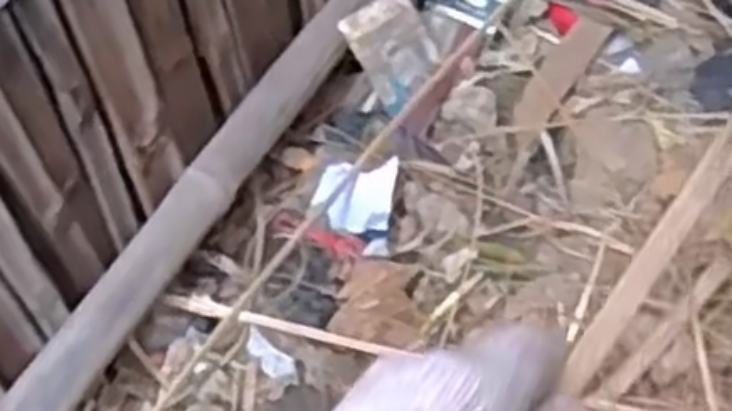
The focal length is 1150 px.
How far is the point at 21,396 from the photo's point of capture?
2.626ft

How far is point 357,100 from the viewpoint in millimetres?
1050

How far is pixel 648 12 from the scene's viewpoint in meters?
1.046

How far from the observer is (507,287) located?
3.091 ft

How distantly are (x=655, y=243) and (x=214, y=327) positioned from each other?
1.715 feet

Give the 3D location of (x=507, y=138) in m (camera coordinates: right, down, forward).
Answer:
(0.126, -0.059, 1.016)

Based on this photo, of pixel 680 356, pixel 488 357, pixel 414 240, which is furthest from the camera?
pixel 414 240

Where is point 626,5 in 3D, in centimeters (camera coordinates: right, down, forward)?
(24.2, -18.5, 104.7)

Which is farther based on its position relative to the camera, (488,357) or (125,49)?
(125,49)

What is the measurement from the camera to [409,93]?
102.0 cm

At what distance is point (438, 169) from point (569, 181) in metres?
0.115

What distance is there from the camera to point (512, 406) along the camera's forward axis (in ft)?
1.253

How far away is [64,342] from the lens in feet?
2.708

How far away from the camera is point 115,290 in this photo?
85.2cm

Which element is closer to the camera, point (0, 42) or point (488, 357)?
point (488, 357)

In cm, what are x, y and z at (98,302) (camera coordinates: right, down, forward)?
(-19.5, 7.0, 84.7)

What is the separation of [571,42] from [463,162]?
15.3cm

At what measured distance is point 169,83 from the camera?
2.894 feet

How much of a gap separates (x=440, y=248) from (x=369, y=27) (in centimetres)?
20.8

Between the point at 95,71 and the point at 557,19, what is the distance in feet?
1.489

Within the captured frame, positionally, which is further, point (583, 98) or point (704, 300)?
point (583, 98)

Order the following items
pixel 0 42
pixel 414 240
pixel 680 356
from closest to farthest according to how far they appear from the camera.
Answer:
pixel 0 42, pixel 680 356, pixel 414 240

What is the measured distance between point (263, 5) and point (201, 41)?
8.6cm
